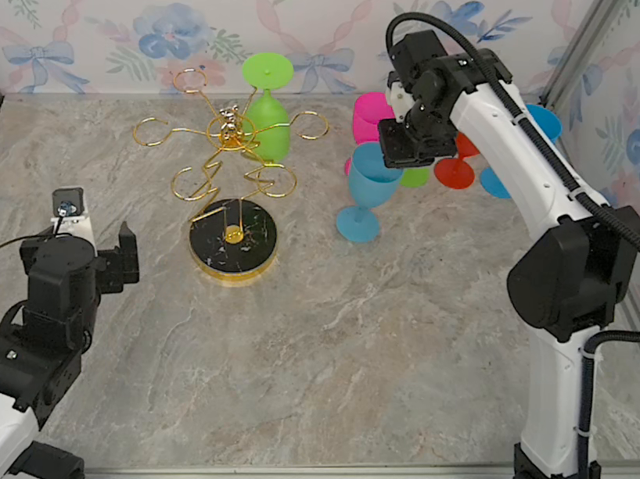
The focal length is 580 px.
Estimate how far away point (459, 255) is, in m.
1.00
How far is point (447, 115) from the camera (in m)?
0.67
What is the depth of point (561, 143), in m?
1.22
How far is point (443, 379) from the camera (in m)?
0.88
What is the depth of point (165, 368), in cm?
87.7
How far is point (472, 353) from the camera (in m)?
0.90
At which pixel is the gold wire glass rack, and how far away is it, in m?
(233, 239), 0.999 m
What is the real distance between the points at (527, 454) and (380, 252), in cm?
39.1
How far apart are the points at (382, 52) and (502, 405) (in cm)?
67.4
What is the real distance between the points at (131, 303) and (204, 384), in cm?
17.8
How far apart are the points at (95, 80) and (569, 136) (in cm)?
100.8
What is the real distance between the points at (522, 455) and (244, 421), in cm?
35.8
